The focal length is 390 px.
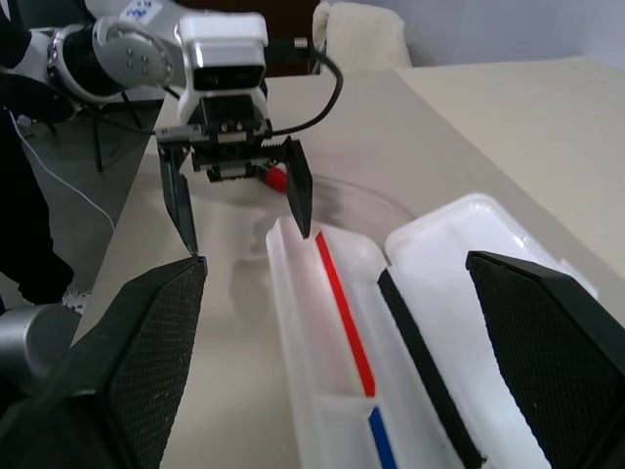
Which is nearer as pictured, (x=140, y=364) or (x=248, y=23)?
(x=140, y=364)

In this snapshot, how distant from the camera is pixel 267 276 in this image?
296 millimetres

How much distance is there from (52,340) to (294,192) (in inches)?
11.19

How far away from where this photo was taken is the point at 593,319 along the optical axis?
0.212ft

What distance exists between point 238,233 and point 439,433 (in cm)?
21.5

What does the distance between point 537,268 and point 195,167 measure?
0.772 ft

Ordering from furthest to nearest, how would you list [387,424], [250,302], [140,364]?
[250,302]
[387,424]
[140,364]

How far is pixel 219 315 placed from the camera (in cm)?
26.6

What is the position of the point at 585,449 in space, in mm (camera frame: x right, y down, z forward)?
(45, 35, 61)

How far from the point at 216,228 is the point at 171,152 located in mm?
101

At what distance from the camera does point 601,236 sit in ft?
1.10

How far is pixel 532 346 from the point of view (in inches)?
2.92

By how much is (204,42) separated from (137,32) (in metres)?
0.12

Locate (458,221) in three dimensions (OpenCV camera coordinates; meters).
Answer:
(0.103, -0.009, 0.262)

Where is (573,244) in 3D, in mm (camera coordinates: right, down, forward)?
(231, 9, 330)

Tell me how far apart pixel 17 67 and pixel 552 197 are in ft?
1.64

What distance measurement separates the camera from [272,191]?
1.258 ft

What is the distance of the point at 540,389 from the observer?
0.234 feet

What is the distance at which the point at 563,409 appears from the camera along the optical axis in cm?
6.6

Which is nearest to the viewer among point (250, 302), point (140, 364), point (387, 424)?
point (140, 364)

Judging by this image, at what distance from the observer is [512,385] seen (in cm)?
8.0

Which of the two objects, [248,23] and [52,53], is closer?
[248,23]

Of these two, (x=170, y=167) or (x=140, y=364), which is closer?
(x=140, y=364)
